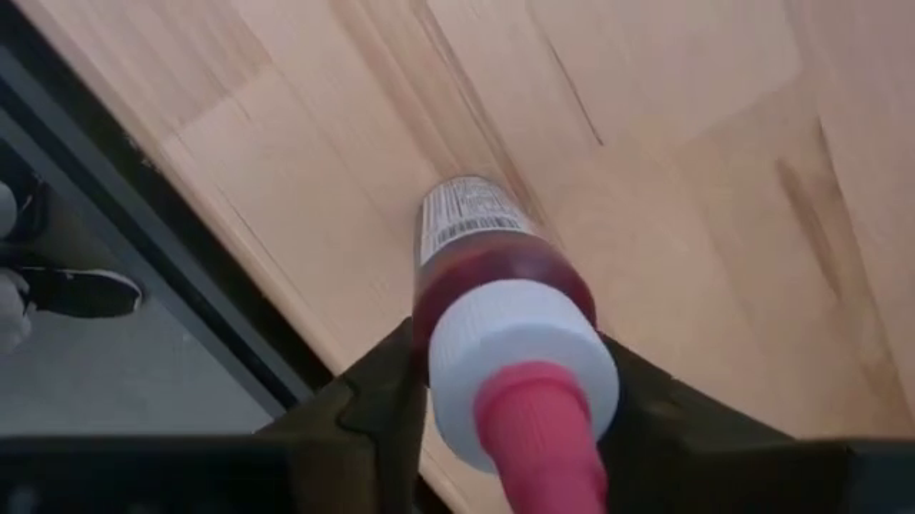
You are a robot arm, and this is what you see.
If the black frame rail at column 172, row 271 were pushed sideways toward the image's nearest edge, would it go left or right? left
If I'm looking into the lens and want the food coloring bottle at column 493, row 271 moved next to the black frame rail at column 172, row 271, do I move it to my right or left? right
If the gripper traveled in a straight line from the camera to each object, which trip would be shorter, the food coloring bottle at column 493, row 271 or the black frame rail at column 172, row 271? the food coloring bottle
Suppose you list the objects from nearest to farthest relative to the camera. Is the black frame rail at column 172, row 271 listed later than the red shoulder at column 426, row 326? yes
